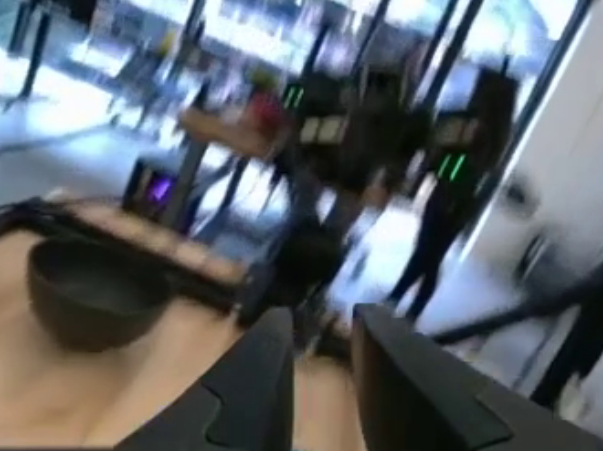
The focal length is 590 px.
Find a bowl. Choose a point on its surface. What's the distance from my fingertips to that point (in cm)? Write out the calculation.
Where the fingertips would meet: pixel (320, 332), depth ~ 11.0 cm
Bowl: pixel (74, 274), depth ~ 64.3 cm
Forward = object depth - fingertip depth = 64.3 - 11.0 = 53.3 cm
Right of the fingertips ~ -21.8 cm
Down from the fingertips ~ 3.0 cm
Distance = sqrt(forward**2 + right**2 + down**2) = sqrt(53.3**2 + (-21.8)**2 + 3.0**2) = 57.7 cm
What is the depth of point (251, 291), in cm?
81.2
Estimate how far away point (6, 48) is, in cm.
475.3
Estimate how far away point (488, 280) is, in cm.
429.7
